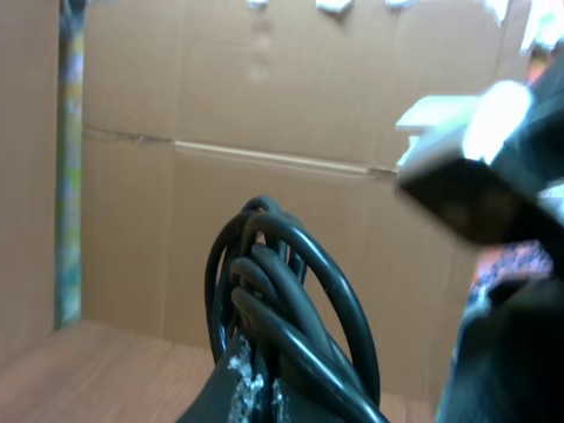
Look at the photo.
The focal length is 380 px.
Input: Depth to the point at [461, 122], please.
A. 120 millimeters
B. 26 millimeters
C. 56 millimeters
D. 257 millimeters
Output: A
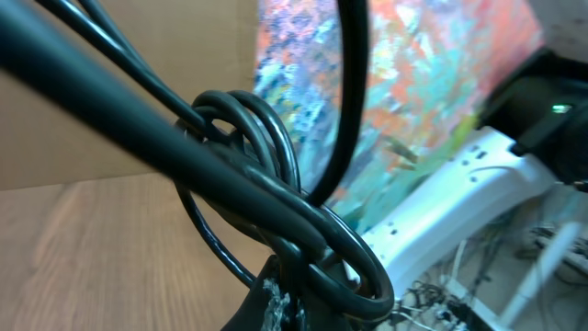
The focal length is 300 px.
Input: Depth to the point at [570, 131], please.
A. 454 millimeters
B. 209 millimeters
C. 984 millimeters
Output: B
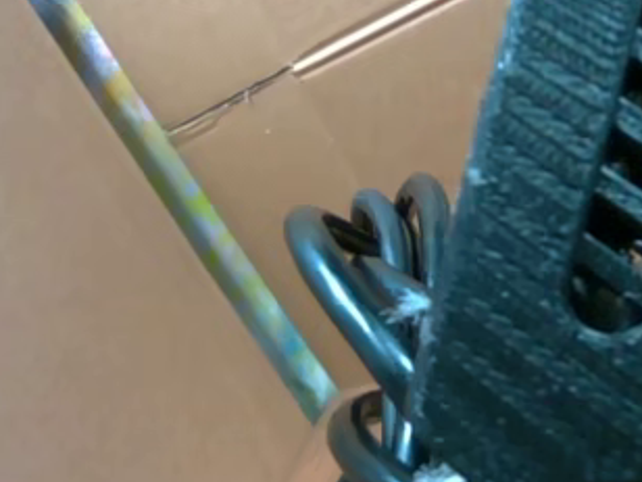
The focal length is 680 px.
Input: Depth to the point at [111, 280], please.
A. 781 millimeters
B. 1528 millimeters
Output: A
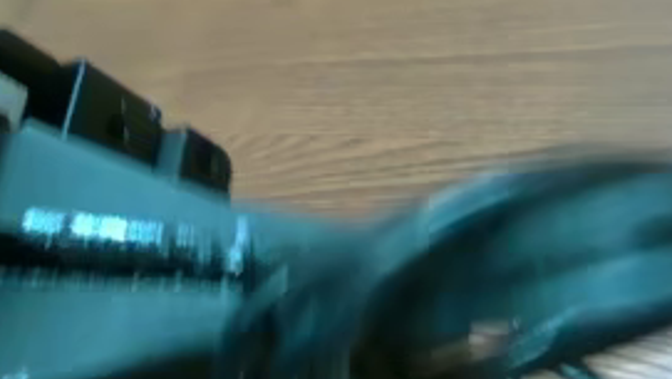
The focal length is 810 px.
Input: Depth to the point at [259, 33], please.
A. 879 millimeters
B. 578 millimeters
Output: A
